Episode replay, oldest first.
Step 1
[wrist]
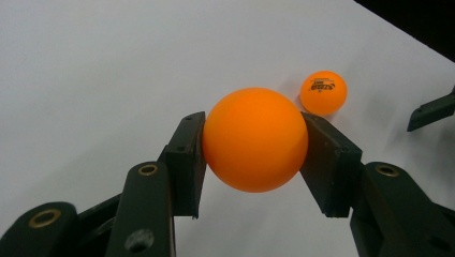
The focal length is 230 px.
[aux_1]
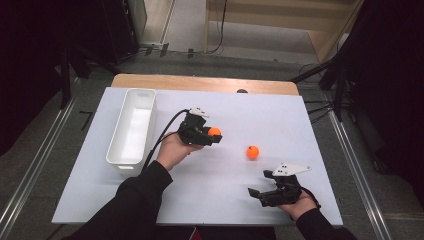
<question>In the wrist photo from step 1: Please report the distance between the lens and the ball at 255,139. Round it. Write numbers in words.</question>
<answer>three inches</answer>
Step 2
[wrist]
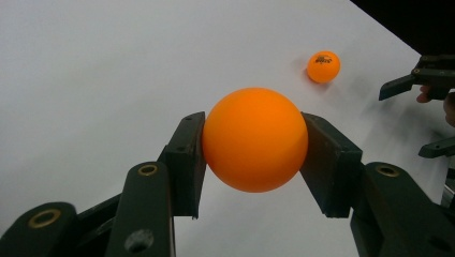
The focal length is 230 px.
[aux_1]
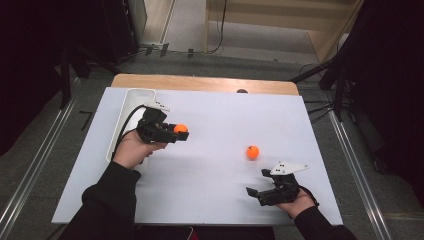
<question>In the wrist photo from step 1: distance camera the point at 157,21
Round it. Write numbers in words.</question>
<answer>nine inches</answer>
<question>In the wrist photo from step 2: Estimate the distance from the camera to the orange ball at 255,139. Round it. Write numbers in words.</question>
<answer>three inches</answer>
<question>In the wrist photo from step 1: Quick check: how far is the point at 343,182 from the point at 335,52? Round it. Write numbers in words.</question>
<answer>ten inches</answer>
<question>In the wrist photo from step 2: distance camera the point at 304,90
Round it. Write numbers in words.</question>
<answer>twelve inches</answer>
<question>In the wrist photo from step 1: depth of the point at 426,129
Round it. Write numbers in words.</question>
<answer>ten inches</answer>
